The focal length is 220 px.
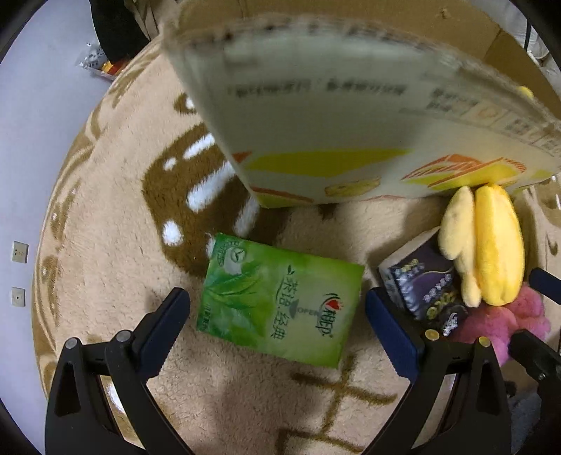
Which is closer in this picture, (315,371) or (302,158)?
(302,158)

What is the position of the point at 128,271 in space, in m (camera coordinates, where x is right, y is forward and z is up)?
(-0.109, 0.129, -0.031)

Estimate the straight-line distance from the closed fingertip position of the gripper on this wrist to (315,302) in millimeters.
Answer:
44

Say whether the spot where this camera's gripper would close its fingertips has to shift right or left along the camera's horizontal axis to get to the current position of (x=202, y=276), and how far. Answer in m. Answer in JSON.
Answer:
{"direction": "left", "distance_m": 0.045}

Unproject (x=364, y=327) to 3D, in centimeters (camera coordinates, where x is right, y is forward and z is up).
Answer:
(5.1, 11.1, -5.8)

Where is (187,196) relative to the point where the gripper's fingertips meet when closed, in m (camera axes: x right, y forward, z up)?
(-0.059, 0.001, 0.056)

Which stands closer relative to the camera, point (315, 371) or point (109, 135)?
point (315, 371)

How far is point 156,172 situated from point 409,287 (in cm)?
17.5

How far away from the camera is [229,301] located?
9.4 centimetres

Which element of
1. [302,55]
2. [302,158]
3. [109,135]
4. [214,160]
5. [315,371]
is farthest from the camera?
[109,135]

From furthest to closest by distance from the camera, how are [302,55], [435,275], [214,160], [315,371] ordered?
[214,160], [315,371], [435,275], [302,55]

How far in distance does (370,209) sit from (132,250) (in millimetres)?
165

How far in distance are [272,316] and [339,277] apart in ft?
0.113

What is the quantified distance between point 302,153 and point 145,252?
0.413ft

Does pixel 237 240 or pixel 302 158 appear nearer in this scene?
pixel 302 158

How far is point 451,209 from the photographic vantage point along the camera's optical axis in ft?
0.262

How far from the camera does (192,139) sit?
0.141 metres

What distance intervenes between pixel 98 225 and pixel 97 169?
0.201 feet

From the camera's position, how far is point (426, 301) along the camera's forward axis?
0.281ft

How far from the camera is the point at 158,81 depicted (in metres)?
0.167

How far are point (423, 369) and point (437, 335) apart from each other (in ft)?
0.072

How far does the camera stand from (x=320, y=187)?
0.096 metres

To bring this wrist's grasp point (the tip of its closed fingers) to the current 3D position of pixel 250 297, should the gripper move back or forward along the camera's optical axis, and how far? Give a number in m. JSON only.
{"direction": "back", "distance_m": 0.037}

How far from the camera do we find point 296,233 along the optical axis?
0.127 m

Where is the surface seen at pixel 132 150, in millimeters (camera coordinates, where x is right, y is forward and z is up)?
(-126, 148, 68)

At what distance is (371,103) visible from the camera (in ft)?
0.126

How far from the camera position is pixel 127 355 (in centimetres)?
5.3
